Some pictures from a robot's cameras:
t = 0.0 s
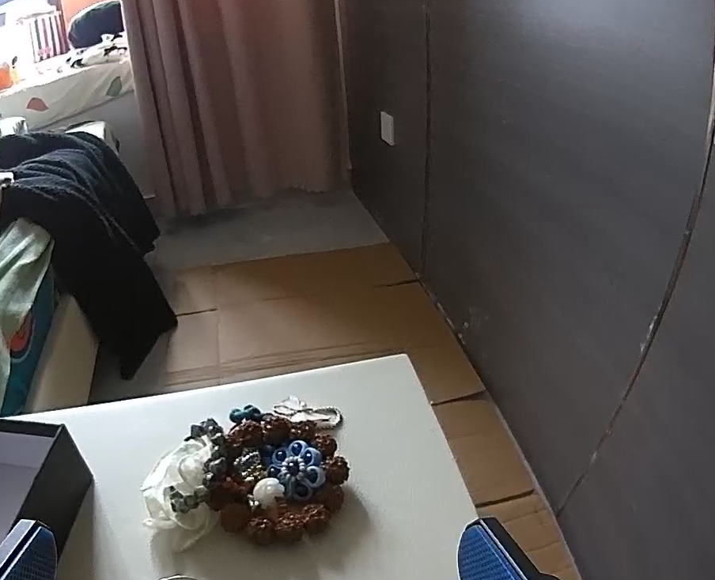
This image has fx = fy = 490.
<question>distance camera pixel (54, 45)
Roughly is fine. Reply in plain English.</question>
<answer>From the viewpoint of this photo, pixel (54, 45) is 1861 millimeters away.</answer>
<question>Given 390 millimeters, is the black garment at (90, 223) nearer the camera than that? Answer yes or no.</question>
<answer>No.</answer>
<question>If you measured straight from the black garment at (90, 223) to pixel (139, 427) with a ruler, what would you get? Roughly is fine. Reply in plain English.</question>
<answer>The distance of the black garment at (90, 223) from pixel (139, 427) is about 674 millimeters.</answer>
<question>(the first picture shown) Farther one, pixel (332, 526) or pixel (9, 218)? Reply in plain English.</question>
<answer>In terms of distance to the camera, between pixel (332, 526) and pixel (9, 218) the larger belongs to pixel (9, 218).</answer>
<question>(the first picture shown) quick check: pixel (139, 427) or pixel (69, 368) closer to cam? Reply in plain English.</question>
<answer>Comparing pixel (139, 427) and pixel (69, 368), the smaller distance from the camera belongs to pixel (139, 427).</answer>
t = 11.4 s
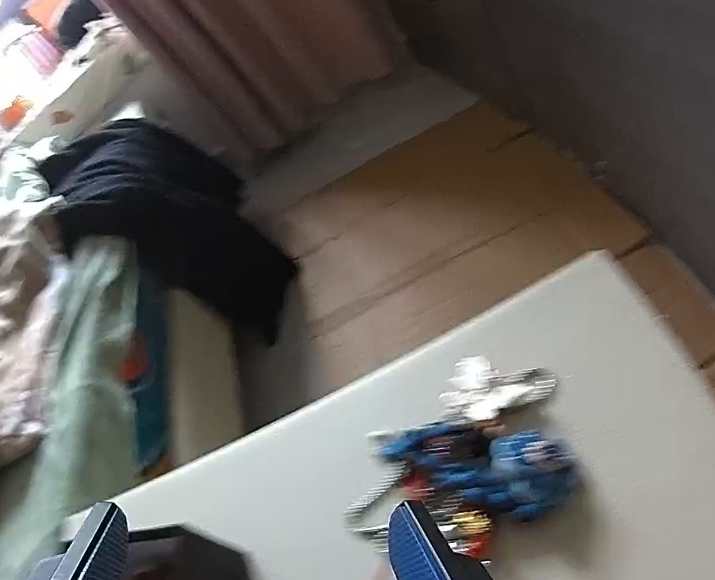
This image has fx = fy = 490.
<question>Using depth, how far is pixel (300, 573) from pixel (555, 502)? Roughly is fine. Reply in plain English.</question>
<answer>Measured in 3D, the distance from pixel (300, 573) to pixel (555, 502) is 134 millimeters.</answer>
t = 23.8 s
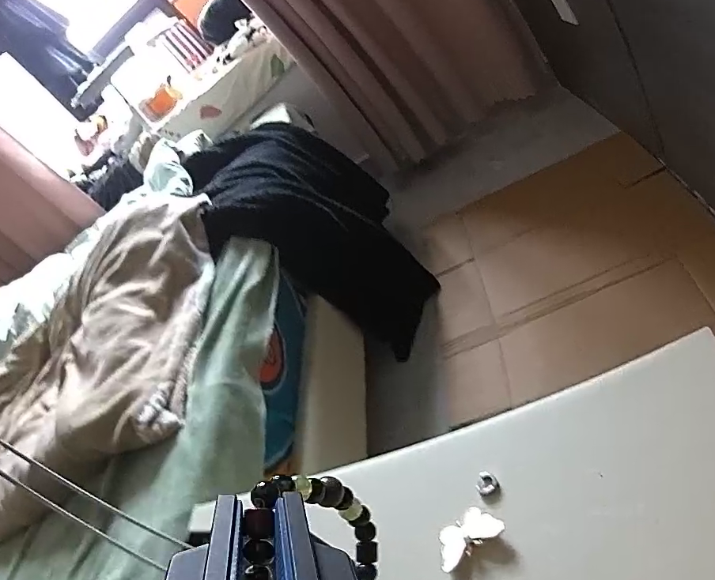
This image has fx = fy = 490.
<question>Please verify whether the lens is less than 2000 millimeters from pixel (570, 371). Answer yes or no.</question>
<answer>Yes.</answer>
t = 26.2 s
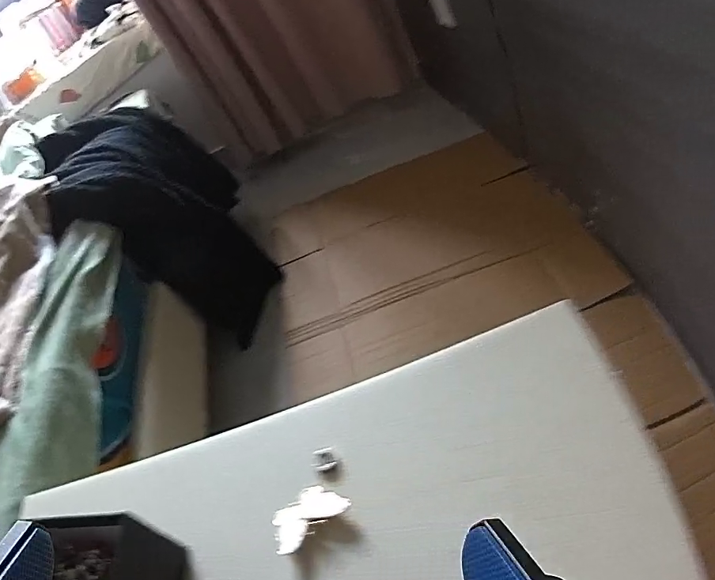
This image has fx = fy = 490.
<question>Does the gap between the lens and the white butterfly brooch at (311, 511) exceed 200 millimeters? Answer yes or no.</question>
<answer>Yes.</answer>
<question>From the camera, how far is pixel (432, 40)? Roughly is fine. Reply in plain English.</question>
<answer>From the lens, pixel (432, 40) is about 1316 millimeters away.</answer>
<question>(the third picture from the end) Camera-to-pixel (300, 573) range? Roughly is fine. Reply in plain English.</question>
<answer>Looking through the camera, pixel (300, 573) is about 219 millimeters away.</answer>
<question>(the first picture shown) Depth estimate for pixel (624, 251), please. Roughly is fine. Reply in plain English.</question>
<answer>The photo places pixel (624, 251) at a depth of 568 millimeters.</answer>
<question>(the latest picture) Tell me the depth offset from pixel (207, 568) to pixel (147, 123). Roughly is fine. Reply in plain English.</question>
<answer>Pixel (147, 123) sits deeper in the scene than pixel (207, 568), by 814 millimeters.</answer>
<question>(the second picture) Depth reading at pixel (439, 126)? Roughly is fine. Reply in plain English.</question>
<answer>Pixel (439, 126) is at a depth of 1288 millimeters.</answer>
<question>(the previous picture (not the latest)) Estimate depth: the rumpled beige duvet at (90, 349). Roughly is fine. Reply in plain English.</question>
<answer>The rumpled beige duvet at (90, 349) is at a depth of 652 millimeters.</answer>
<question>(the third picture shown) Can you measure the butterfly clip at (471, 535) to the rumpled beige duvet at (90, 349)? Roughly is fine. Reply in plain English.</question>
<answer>The actual distance between the butterfly clip at (471, 535) and the rumpled beige duvet at (90, 349) is close to 623 millimeters.</answer>
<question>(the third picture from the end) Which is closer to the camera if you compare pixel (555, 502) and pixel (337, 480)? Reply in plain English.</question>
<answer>Of pixel (555, 502) and pixel (337, 480), the camera is closer to pixel (555, 502).</answer>
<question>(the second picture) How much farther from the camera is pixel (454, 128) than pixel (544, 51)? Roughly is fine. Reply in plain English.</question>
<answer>The distance from the camera to pixel (454, 128) exceeds that to pixel (544, 51) by 454 millimeters.</answer>
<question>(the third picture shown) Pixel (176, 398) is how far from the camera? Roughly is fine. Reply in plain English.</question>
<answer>In camera coordinates, pixel (176, 398) has a depth of 547 millimeters.</answer>
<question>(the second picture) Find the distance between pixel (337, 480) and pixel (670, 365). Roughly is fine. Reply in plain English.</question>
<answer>The vector from pixel (337, 480) to pixel (670, 365) has a length of 187 millimeters.</answer>
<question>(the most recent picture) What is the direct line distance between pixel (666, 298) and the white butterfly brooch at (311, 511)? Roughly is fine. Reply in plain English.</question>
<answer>The direct distance between pixel (666, 298) and the white butterfly brooch at (311, 511) works out to 724 millimeters.</answer>
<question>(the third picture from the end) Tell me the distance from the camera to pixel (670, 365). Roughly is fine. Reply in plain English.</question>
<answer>The distance from the camera to pixel (670, 365) is 203 millimeters.</answer>
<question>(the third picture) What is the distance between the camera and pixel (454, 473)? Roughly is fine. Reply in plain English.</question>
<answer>Looking through the camera, pixel (454, 473) is about 288 millimeters away.</answer>
